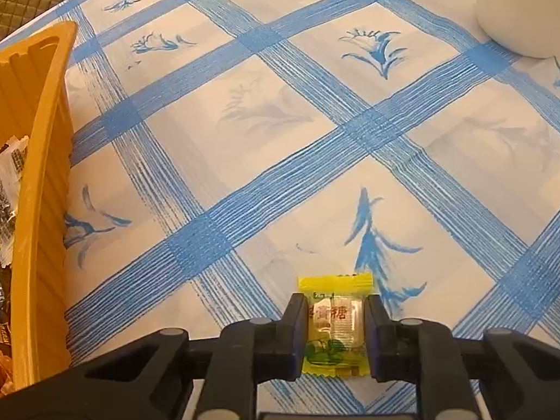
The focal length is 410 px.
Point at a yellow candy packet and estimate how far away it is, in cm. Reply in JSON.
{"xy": [335, 340], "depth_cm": 14.5}
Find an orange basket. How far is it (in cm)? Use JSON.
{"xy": [10, 94], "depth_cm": 20.0}
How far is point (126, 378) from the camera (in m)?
0.076
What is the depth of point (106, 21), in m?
0.302
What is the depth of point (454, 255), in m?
0.189
